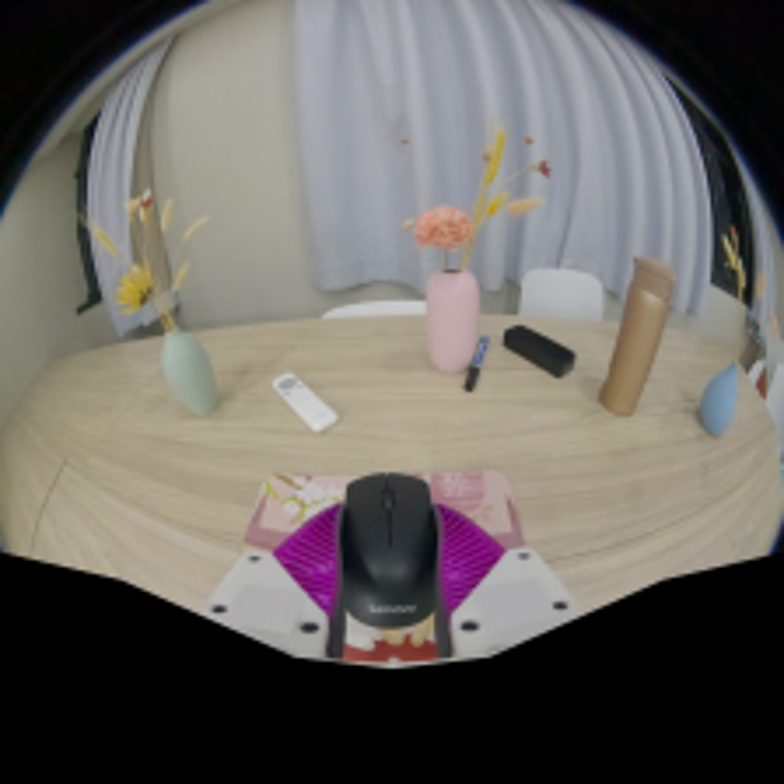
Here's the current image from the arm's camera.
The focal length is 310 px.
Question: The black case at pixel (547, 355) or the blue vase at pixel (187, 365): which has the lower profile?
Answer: the black case

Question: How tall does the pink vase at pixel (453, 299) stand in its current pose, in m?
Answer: 0.142 m

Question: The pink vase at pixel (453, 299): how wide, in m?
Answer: 0.065 m

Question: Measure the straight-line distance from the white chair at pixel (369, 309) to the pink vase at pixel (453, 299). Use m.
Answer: 0.356 m

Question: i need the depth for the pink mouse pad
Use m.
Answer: 0.271 m

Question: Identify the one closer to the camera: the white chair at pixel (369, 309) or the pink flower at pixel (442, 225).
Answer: the pink flower

